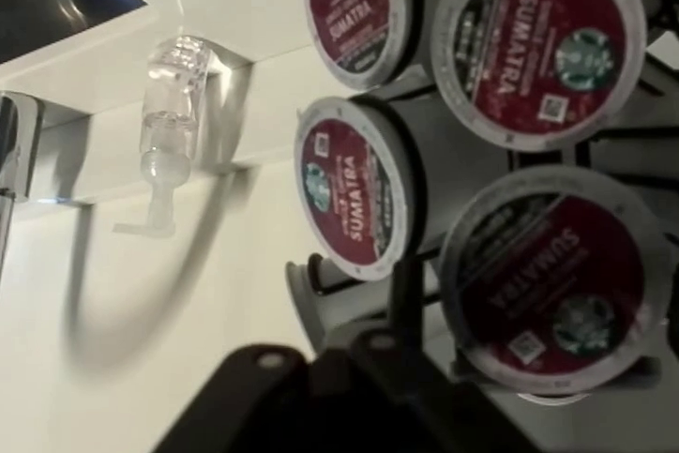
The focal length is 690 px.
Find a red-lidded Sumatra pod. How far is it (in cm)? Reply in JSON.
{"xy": [551, 272], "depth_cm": 14.6}
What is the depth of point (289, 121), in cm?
64.1
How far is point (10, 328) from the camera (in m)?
0.80
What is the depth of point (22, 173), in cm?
73.2
